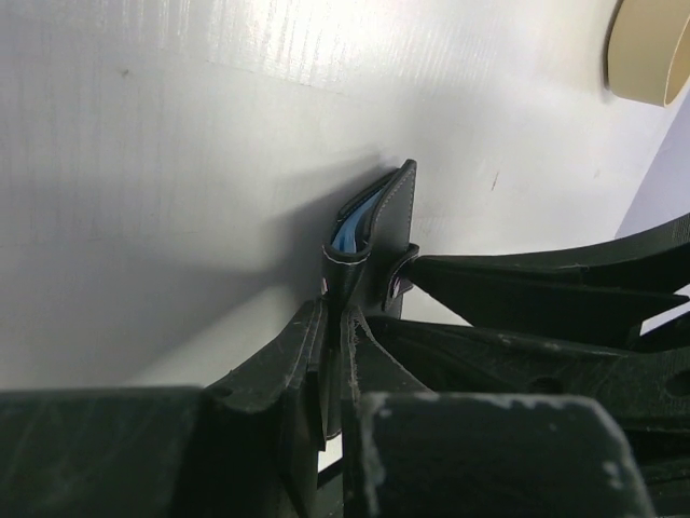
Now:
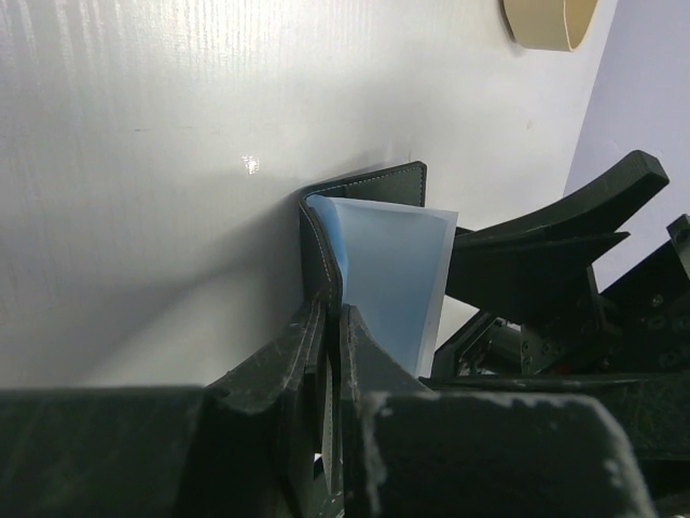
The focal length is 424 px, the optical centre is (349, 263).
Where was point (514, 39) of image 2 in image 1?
[608, 85]
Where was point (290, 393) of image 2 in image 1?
on the gripper
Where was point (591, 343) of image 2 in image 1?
moved
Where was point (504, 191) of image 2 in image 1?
[561, 233]
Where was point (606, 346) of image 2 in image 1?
moved
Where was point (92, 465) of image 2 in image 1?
on the gripper
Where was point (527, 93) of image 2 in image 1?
[603, 142]
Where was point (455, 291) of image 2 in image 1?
moved
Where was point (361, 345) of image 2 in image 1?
on the gripper
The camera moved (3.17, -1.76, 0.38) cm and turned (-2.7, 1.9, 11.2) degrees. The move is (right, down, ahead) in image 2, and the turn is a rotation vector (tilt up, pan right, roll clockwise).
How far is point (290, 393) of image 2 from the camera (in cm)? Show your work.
Same point in image 1: it moves with the camera, so can't triangulate
Estimated depth ≈ 7.0 cm
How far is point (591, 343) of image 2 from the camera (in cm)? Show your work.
Same point in image 1: it moved, so can't triangulate
Estimated depth ≈ 17.3 cm
